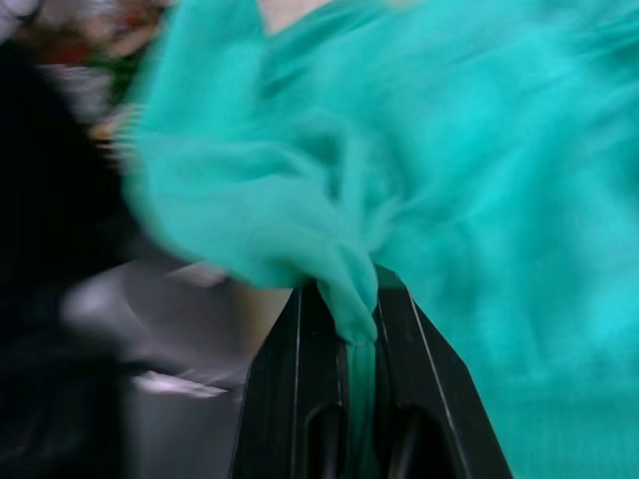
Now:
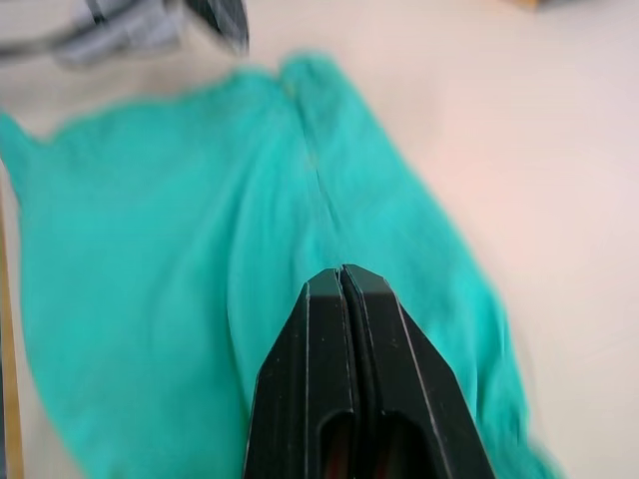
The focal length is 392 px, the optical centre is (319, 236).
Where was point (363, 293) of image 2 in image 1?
on the gripper
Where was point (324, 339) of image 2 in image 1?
on the gripper
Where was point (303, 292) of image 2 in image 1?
on the gripper
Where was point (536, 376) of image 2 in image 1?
out of view
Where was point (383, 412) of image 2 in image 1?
on the gripper
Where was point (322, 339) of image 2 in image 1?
on the gripper
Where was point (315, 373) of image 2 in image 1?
on the gripper
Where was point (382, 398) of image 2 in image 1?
on the gripper
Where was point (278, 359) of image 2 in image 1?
on the gripper
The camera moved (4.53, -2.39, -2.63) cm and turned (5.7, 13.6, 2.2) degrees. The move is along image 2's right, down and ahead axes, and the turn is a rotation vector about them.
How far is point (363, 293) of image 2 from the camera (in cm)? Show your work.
In image 1: it moves with the camera, so can't triangulate
Estimated depth: about 7.4 cm
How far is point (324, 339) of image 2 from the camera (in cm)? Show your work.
In image 1: it moves with the camera, so can't triangulate
Estimated depth: about 6.6 cm
